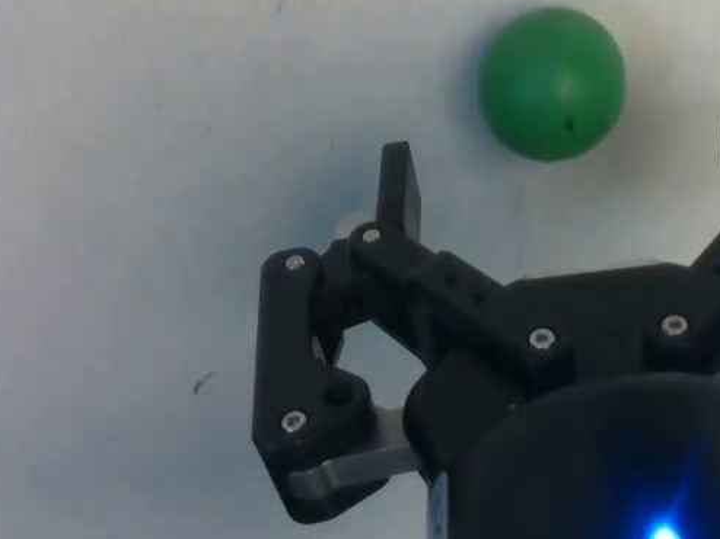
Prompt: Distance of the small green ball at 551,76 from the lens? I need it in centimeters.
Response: Somewhere near 24.1 cm.

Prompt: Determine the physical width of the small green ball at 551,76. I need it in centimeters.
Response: Roughly 4.1 cm.

